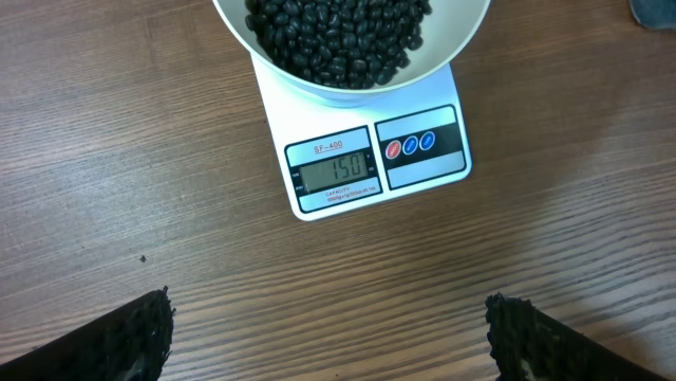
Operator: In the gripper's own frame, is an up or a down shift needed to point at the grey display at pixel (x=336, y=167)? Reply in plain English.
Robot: Move down.
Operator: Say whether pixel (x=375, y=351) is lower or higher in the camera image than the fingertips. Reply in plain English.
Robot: In the camera image, pixel (x=375, y=351) appears lower than the fingertips.
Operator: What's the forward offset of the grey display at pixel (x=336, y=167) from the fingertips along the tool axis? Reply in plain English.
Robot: 18.0 centimeters ahead.
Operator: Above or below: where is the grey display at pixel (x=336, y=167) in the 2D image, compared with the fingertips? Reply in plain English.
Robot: The grey display at pixel (x=336, y=167) appears above the fingertips in the 2D image.
